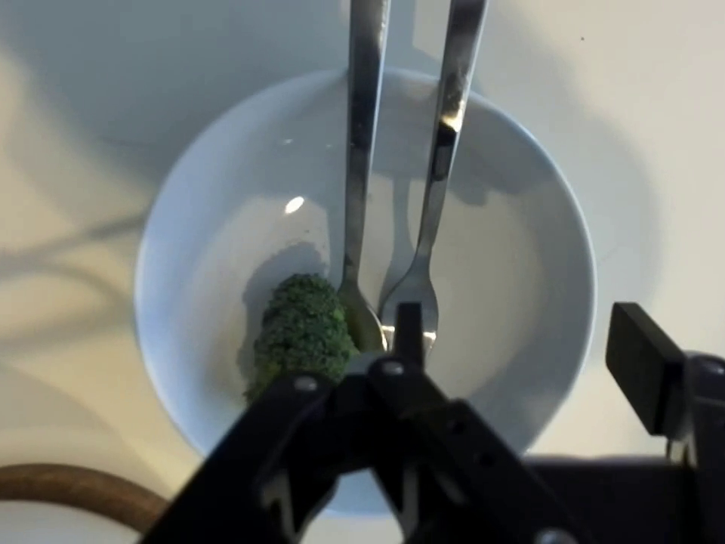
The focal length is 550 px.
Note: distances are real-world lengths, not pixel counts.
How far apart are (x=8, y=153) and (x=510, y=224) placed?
8.90 inches

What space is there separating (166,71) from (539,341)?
214mm

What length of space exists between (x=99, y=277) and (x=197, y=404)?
0.081m

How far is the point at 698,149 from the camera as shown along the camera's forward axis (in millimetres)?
270

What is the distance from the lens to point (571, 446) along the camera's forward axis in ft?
0.943

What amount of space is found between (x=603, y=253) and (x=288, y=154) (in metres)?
0.165

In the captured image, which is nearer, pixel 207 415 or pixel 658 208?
pixel 207 415

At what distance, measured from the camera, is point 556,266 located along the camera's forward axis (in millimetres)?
263

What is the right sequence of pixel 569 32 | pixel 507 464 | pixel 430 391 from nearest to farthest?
1. pixel 507 464
2. pixel 430 391
3. pixel 569 32

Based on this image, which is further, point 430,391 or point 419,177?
point 419,177

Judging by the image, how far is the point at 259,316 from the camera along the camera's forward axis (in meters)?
0.269

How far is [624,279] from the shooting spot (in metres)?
0.278

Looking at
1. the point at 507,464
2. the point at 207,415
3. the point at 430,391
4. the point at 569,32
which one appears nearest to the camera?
the point at 507,464

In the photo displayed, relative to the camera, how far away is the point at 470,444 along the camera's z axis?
90 millimetres

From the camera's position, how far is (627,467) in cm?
9.1

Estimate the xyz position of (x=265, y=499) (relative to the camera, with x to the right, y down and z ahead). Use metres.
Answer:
(-0.015, 0.035, 0.088)

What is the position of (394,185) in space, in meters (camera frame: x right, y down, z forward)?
(0.016, -0.041, 0.263)

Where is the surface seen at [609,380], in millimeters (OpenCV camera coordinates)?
(131, 58, 284)

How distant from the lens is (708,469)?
0.080 metres

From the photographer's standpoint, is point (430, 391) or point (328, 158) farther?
point (328, 158)

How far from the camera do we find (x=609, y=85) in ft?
0.865

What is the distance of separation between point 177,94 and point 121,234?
68mm

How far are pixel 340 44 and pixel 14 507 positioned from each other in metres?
0.242
